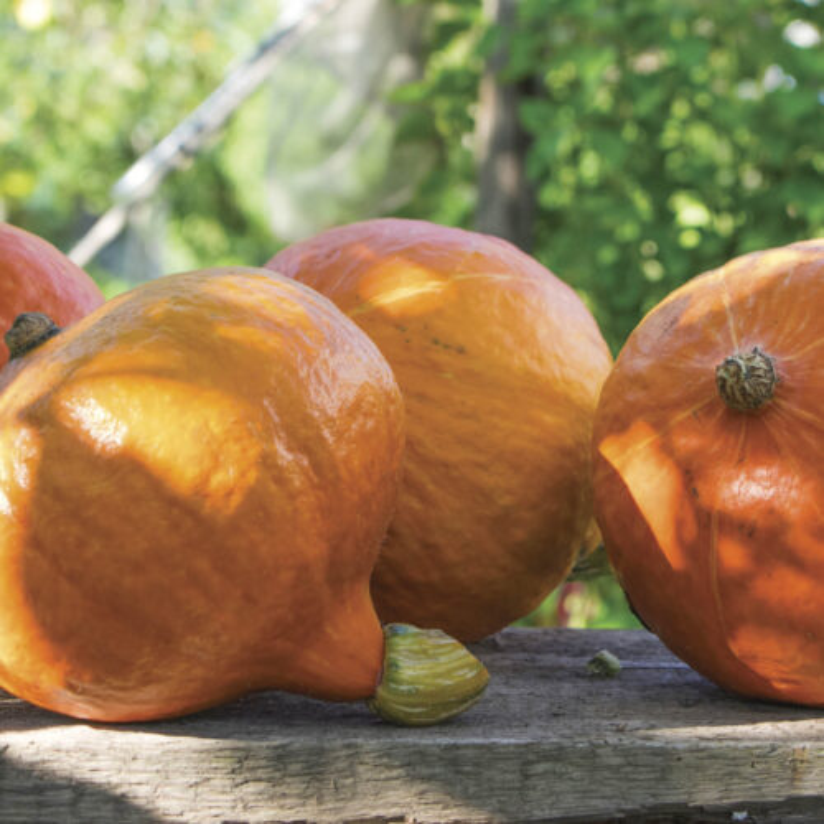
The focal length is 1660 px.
> What distance separates the pumpkin stem at pixel 426,676 from the camera? [centimeters] Tell me briefly.
The pumpkin stem at pixel 426,676 sits about 65.2cm away.
> How much jaw opening does the pumpkin stem at pixel 426,676 require? [centimeters] Tell me briefly.
Maybe 4.2cm.
> I'm wondering how far the pumpkin stem at pixel 426,676 is from the large orange squash at pixel 472,414. [centimeters] Tell me briefly.
Somewhere around 13.8cm.
> How far into the scene is the large orange squash at pixel 472,414, counting from the camera? [centimeters] Tell me briefly.
The depth is 74.1cm.
